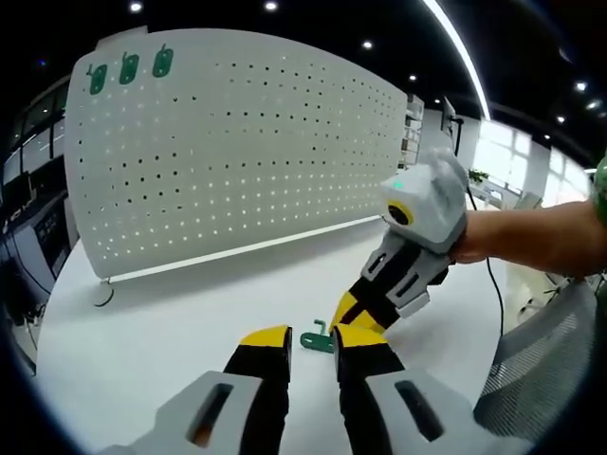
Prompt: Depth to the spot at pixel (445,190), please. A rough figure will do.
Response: The camera is 12 centimeters from the spot at pixel (445,190).

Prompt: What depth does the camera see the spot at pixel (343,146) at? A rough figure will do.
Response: I'd say 37 centimeters.

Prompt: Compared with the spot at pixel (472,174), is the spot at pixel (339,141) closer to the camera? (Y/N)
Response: Y

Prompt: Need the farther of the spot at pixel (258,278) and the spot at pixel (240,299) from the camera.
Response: The spot at pixel (258,278), by depth.

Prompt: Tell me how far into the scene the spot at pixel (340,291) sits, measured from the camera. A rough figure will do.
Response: It's about 28 centimeters away.

